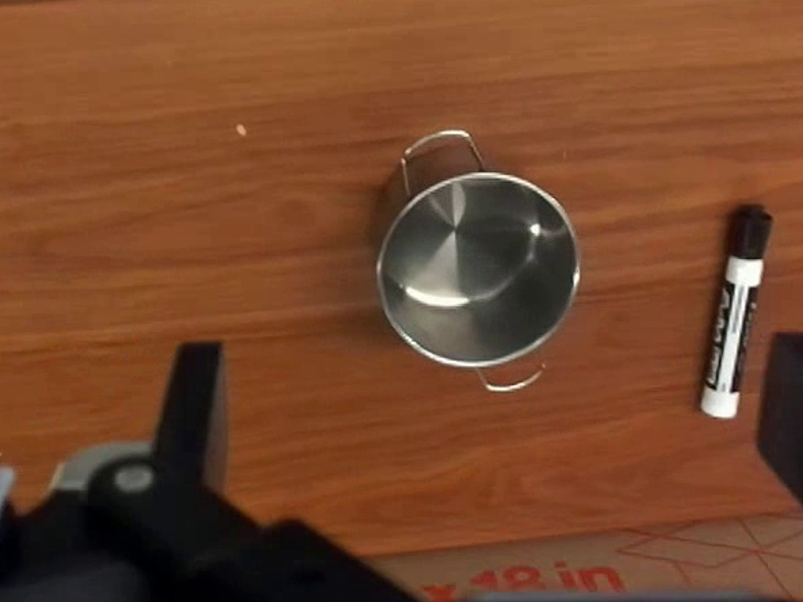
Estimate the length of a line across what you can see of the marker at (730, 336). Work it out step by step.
Physical size: about 12.7 cm
Opposite edges: (716, 418), (754, 205)
Apparent size = sqrt((754 - 716)^2 + (418 - 205)^2) = 216 px
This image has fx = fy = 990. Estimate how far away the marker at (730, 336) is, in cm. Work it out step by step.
Distance = focal length * physical size / apparent size = 990 * 12.7 / 216 = 58.2 cm
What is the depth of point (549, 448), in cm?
58.4
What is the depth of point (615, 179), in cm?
52.7
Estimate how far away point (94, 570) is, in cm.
10.6
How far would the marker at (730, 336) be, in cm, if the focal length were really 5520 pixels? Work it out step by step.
Distance = focal length * physical size / apparent size = 5520 * 12.7 / 216 = 324.6 cm
